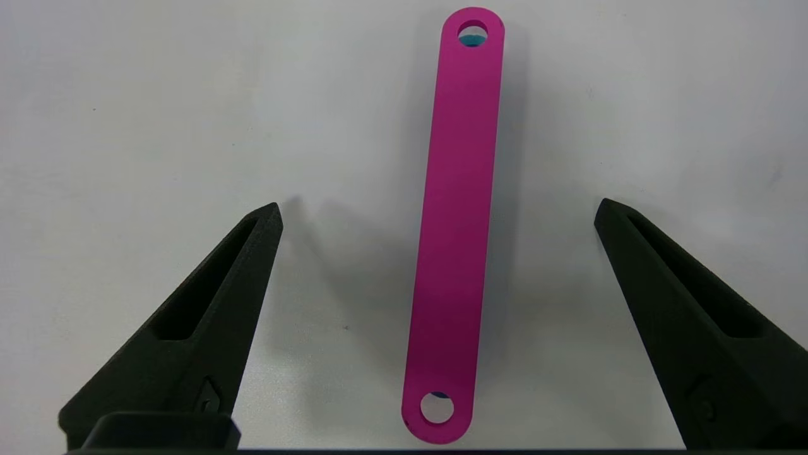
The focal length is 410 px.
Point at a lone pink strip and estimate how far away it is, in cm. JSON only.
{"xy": [456, 221], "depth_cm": 12.3}
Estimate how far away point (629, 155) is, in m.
0.137
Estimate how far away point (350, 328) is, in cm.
13.5
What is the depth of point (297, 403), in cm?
13.3
